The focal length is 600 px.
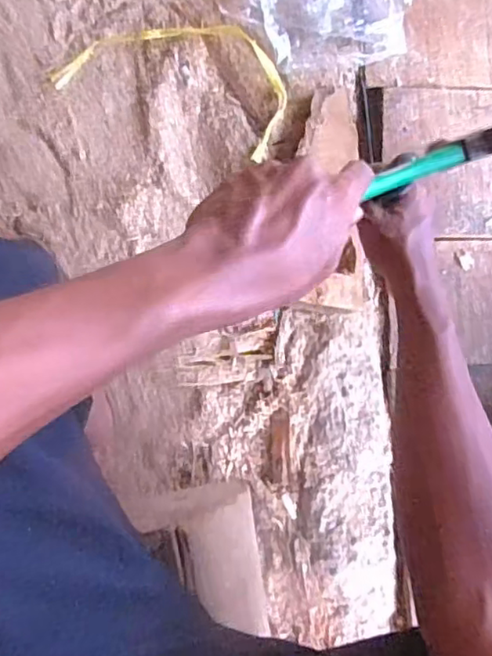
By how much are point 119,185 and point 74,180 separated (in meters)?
0.054

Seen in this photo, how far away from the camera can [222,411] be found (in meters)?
0.725

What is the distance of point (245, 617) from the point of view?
1.921 ft

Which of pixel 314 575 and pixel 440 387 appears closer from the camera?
pixel 440 387

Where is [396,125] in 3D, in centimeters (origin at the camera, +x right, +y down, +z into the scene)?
(18.3, -24.7, 71.8)

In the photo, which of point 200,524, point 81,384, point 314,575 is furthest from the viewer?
point 314,575

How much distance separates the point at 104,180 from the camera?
2.352 feet

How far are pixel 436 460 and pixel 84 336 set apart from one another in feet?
0.823

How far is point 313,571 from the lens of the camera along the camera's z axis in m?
0.704

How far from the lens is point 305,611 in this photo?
0.696m

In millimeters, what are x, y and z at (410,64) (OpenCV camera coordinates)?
(204, -326, 722)

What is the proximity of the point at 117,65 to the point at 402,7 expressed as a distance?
34.9cm

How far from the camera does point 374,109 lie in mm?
720

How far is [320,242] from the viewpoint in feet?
1.094

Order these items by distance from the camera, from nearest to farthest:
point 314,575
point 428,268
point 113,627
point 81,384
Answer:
point 81,384, point 113,627, point 428,268, point 314,575

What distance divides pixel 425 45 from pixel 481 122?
0.118 m

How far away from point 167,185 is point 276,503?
39.4 cm

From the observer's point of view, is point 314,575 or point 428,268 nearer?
point 428,268

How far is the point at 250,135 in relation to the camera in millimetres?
714

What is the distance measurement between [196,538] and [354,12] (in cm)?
61.4

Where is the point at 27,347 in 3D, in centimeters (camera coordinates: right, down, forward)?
(-8.7, 0.8, 24.1)

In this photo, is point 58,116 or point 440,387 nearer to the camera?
point 440,387

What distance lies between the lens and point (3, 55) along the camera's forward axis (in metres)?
0.713
